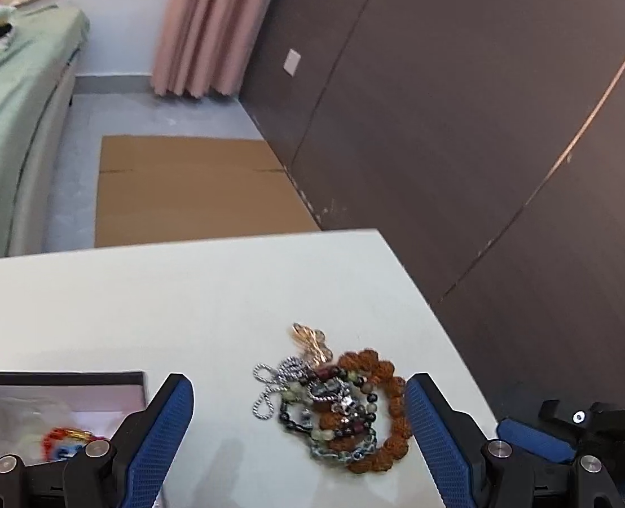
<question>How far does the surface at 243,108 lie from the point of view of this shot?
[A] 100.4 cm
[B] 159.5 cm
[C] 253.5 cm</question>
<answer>[B] 159.5 cm</answer>
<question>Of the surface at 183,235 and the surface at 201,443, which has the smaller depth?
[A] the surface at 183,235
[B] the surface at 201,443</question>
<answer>[B] the surface at 201,443</answer>
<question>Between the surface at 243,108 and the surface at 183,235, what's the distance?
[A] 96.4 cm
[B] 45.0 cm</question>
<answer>[A] 96.4 cm</answer>
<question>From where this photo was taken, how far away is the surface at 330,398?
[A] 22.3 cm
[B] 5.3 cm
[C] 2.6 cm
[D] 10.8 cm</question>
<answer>[A] 22.3 cm</answer>
